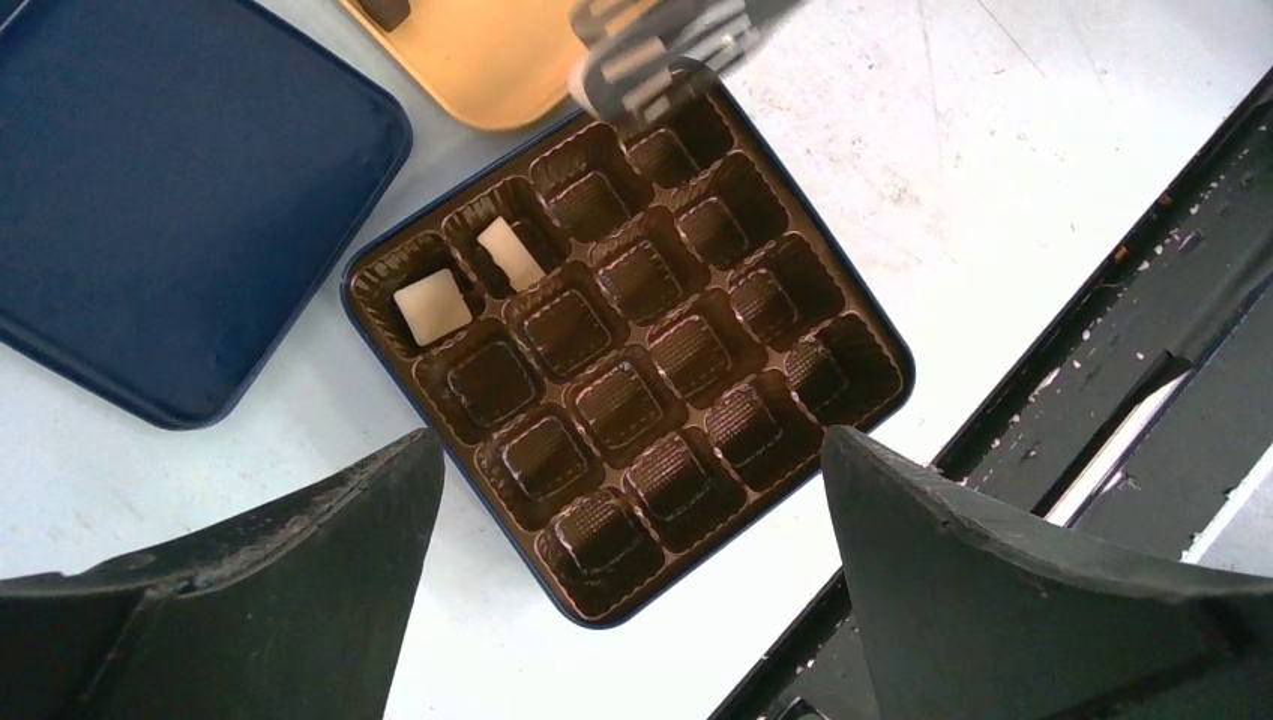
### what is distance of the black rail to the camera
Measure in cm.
35.1 centimetres

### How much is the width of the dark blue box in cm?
18.4 centimetres

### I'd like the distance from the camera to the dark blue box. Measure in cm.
25.4 centimetres

